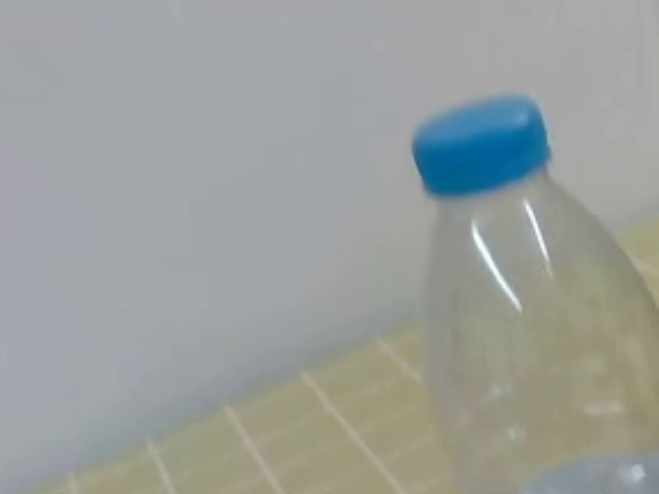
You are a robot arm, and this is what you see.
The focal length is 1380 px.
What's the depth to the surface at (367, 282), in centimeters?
80.3cm

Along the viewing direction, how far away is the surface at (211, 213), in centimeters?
76.2cm

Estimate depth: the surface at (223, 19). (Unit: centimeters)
73.1cm

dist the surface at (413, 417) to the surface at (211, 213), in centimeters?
16.5cm

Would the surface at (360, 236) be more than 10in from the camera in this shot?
Yes

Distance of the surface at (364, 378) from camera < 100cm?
Yes

